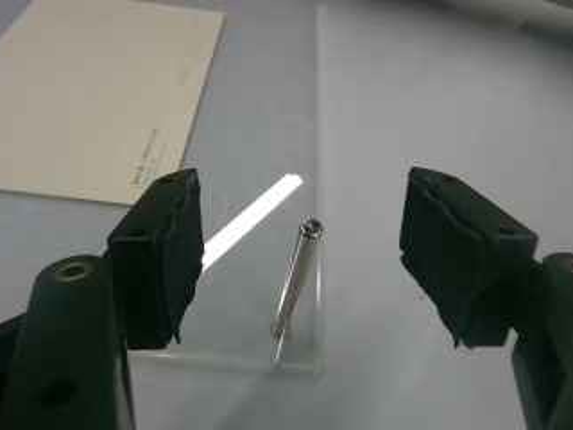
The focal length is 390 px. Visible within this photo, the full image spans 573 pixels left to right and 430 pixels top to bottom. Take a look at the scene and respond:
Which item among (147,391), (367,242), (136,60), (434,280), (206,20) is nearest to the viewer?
(434,280)

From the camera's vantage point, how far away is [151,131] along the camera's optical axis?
0.208 m

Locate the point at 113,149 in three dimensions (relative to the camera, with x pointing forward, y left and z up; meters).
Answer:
(0.197, 0.089, 0.034)

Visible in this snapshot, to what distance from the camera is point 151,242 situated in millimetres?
72

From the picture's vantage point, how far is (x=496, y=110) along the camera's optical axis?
0.258m

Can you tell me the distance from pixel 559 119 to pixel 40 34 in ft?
1.145

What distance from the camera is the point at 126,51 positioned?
25.1 cm

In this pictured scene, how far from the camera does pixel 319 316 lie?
0.156m

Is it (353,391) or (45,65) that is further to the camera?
(45,65)

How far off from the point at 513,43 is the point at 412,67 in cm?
10.7

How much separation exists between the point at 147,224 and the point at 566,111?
29.8cm

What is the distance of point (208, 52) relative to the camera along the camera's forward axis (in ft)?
0.850

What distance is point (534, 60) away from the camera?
0.306 m

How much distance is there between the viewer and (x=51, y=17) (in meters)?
0.266

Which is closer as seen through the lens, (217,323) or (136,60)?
(217,323)

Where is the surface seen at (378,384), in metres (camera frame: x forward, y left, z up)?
(0.143, -0.034, -0.062)

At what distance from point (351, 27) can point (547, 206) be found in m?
0.191
